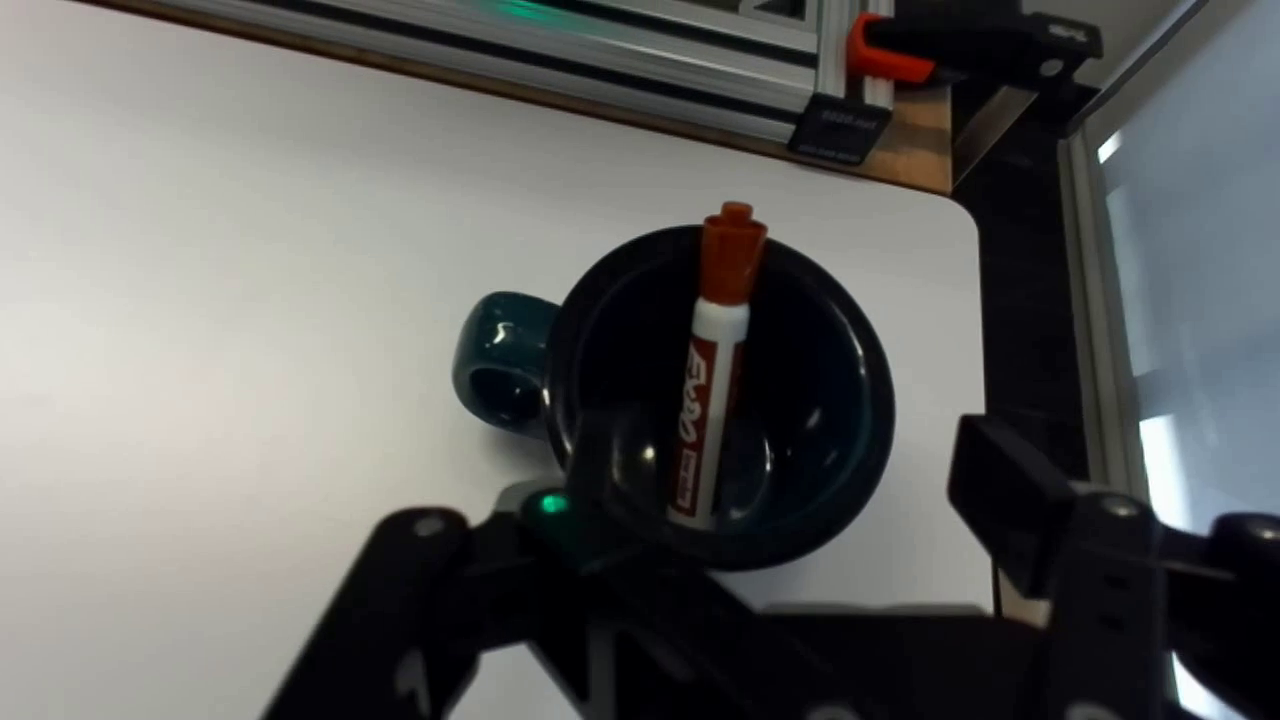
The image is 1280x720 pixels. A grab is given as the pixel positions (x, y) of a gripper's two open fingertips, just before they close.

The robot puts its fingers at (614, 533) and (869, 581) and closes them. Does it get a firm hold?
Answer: No

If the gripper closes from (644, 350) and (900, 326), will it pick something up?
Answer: Yes

